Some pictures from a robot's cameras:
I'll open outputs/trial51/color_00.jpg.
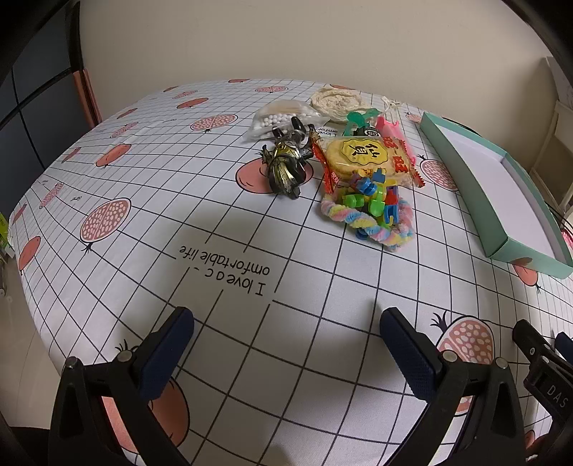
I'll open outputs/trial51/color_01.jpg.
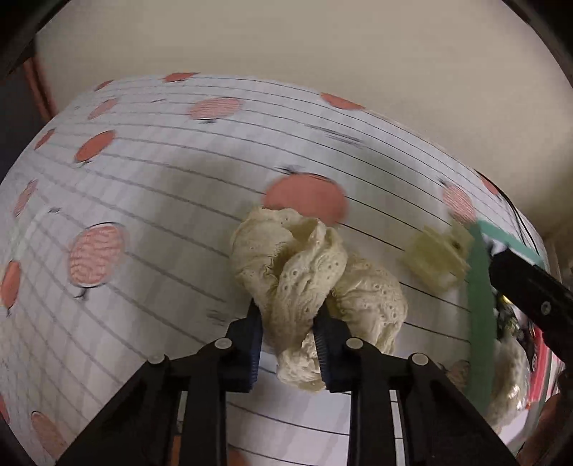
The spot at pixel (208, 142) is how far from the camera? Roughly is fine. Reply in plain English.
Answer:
The camera is 8 inches from the spot at pixel (208, 142).
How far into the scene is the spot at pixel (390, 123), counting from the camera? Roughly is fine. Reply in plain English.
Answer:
10 inches or so.
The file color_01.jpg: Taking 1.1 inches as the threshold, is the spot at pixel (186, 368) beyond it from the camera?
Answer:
yes
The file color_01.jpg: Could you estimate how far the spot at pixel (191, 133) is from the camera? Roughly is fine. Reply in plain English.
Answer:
That's 8 inches.
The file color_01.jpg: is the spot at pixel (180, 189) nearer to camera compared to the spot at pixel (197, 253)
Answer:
no
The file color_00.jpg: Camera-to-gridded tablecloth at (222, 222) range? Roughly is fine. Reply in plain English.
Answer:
It's about 6 inches away.
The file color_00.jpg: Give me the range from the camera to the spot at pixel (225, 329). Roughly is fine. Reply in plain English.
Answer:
4 inches.
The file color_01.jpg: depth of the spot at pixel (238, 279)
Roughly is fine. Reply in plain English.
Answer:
The spot at pixel (238, 279) sits about 5 inches away.
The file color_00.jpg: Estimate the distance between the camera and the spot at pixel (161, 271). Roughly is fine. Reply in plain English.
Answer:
Depth: 5 inches.
